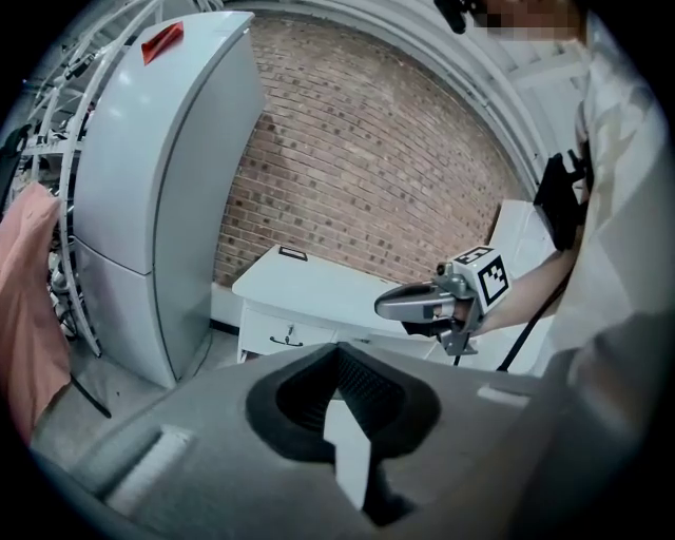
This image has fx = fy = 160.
| camera depth of pixel <400, 323> | 23.1 inches |
| pixel <245, 315> depth from viewpoint | 17.9 inches |
| pixel <384, 195> behind pixel <375, 295> (depth) | 8.2 inches |
| estimated 3D distance, pixel <391, 169> to pixel <400, 323> | 36.6 inches |
| distance camera to pixel <391, 169> | 36.0 inches |
